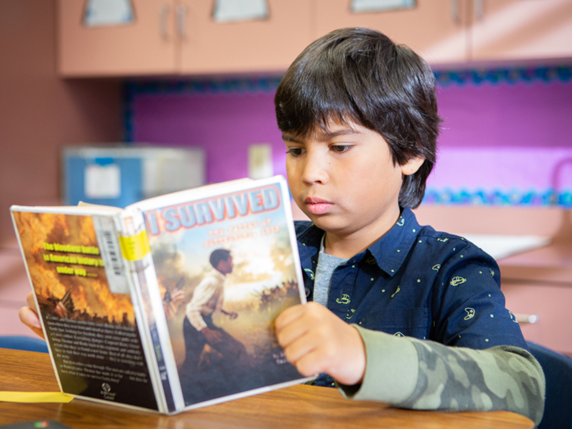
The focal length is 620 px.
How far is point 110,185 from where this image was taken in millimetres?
2356

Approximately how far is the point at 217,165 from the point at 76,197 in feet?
1.88

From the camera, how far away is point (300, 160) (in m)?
0.88

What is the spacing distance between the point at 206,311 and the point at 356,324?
32 cm

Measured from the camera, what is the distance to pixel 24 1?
2.27 meters

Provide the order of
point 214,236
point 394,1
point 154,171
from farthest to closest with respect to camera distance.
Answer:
point 154,171 > point 394,1 > point 214,236

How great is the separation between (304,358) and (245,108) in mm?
2062

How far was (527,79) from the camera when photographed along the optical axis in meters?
2.13

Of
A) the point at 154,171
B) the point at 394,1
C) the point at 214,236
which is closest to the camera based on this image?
the point at 214,236

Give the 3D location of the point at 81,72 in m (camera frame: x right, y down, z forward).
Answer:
(-0.78, -0.55, 2.41)

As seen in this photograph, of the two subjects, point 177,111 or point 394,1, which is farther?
point 177,111

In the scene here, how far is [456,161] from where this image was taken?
7.36 ft

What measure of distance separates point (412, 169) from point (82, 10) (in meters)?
1.86

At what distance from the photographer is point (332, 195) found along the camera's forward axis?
33.3 inches

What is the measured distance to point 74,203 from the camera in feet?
7.83

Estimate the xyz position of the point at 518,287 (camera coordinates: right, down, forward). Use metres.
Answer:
(0.65, 0.20, 1.74)

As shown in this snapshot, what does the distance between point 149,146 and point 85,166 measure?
26cm

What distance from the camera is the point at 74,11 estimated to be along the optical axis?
7.83 ft

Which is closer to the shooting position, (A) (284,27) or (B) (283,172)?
(A) (284,27)

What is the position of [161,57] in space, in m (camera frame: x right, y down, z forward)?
(-0.45, -0.57, 2.27)

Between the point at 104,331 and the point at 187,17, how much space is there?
1.82 m

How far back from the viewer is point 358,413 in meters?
0.61
